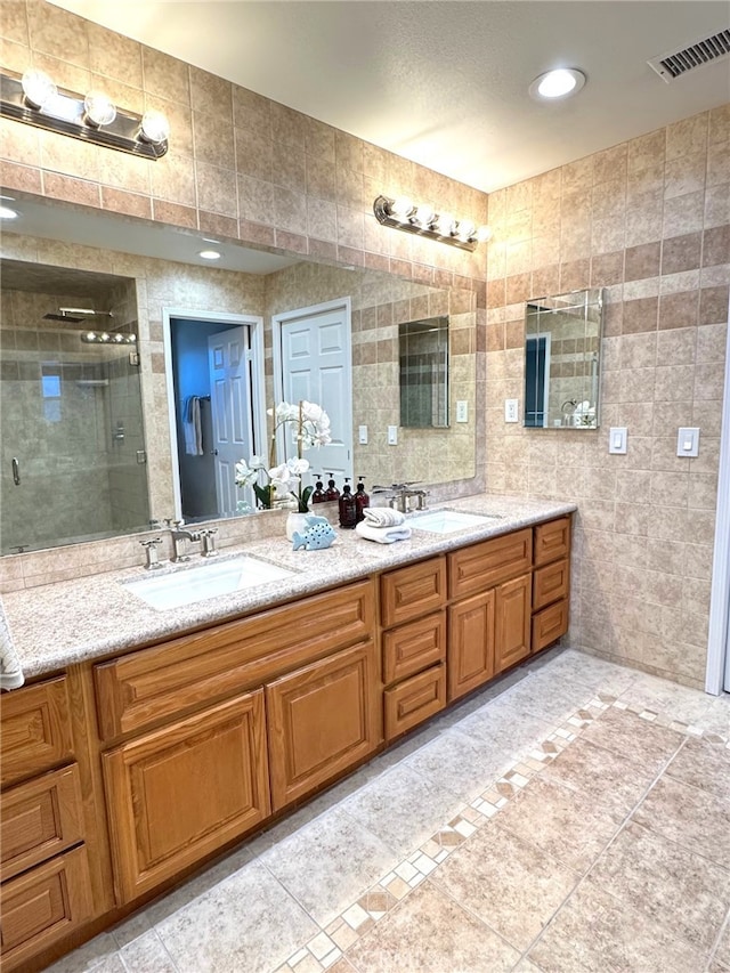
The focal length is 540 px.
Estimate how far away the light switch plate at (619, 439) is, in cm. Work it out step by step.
Edges: (617, 427), (617, 455)
Physical size ≈ 13.8 cm
Size in pixels = 455 − 427 = 28 px
Depth = focal length × physical size / size in pixels = 540 × 13.8 / 28 = 266.1 cm
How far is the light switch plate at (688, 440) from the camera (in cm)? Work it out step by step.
Edges: (688, 427), (688, 458)
Physical size ≈ 13.8 cm
Size in pixels = 458 − 427 = 31 px
Depth = focal length × physical size / size in pixels = 540 × 13.8 / 31 = 240.4 cm
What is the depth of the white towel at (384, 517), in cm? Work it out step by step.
Edges: (363, 517), (405, 517)
Physical size ≈ 16.7 cm
Size in pixels = 405 − 363 = 42 px
Depth = focal length × physical size / size in pixels = 540 × 16.7 / 42 = 214.7 cm
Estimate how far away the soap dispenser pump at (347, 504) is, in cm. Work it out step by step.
Edges: (346, 479), (346, 529)
Physical size ≈ 22.6 cm
Size in pixels = 529 − 479 = 50 px
Depth = focal length × physical size / size in pixels = 540 × 22.6 / 50 = 244.1 cm
